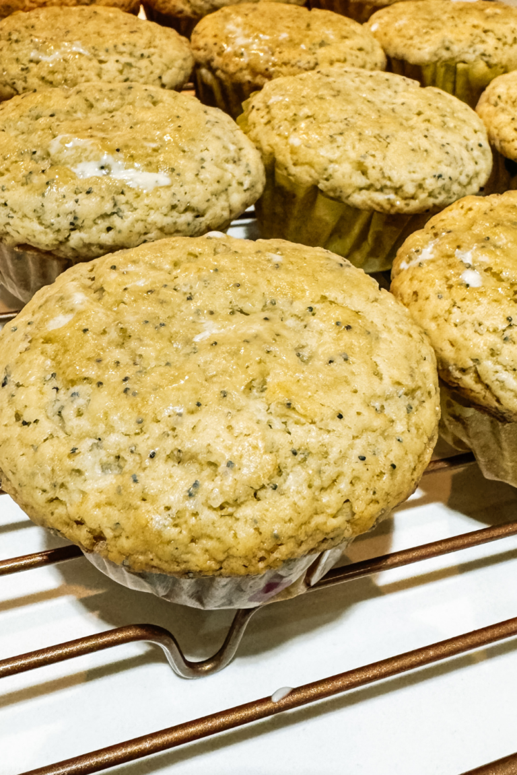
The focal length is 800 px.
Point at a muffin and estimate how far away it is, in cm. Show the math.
Position in the image: (361, 158)
Endpoints: (264, 161), (489, 158)
Size in the image = sqrt((489 - 264)^2 + (161 - 158)^2) = 225 px
Physical size ≈ 6.6 cm
Depth = focal length * physical size / size in the image = 800 * 6.6 / 225 = 23.5 cm
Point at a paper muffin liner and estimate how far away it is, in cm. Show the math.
Position in the image: (225, 585)
Endpoints: (97, 569), (334, 564)
Size in the image = sqrt((334 - 97)^2 + (569 - 564)^2) = 237 px
Physical size ≈ 5.1 cm
Depth = focal length * physical size / size in the image = 800 * 5.1 / 237 = 17.2 cm
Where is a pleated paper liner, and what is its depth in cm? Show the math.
Position in the image: (332, 223)
Endpoints: (258, 202), (400, 243)
Size in the image = sqrt((400 - 258)^2 + (243 - 202)^2) = 148 px
Physical size ≈ 4.6 cm
Depth = focal length * physical size / size in the image = 800 * 4.6 / 148 = 24.9 cm
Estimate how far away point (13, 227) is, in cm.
20.3
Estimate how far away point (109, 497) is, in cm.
16.1
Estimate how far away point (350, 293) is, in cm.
18.7
